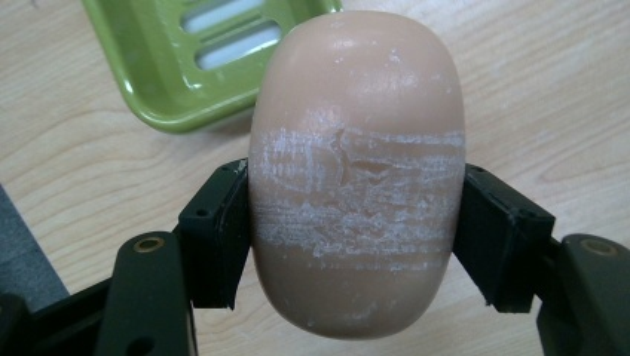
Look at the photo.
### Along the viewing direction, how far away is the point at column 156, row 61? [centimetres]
Close to 14.1 cm.

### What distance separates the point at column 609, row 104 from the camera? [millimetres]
I'd say 149 mm.

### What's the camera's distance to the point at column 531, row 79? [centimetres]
Its depth is about 14.9 cm.

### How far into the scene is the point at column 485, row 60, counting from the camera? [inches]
Somewhere near 5.9 in.

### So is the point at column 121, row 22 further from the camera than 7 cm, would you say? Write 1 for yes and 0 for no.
1

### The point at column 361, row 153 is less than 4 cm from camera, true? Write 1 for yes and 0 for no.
0

